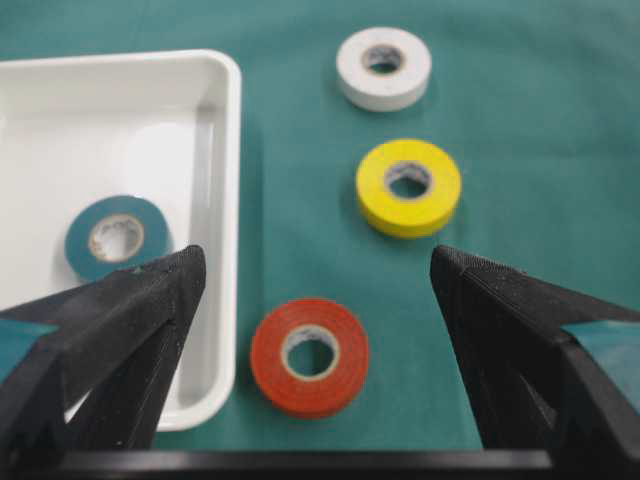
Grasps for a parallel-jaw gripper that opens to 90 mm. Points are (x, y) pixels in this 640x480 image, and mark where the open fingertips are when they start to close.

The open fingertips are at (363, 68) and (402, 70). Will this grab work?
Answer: No

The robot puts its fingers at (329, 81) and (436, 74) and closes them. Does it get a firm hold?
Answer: Yes

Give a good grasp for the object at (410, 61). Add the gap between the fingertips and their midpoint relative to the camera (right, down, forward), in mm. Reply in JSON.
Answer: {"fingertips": [[328, 69], [437, 77]], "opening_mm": 90, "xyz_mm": [59, -135, 528]}

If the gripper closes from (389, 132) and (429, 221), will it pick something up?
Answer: No

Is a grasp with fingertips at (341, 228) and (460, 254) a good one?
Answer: No

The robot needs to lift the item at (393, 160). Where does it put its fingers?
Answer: [[346, 181], [467, 202]]

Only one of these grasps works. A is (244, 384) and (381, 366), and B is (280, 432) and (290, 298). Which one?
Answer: B

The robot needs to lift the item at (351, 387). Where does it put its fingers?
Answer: [[314, 435], [346, 304]]

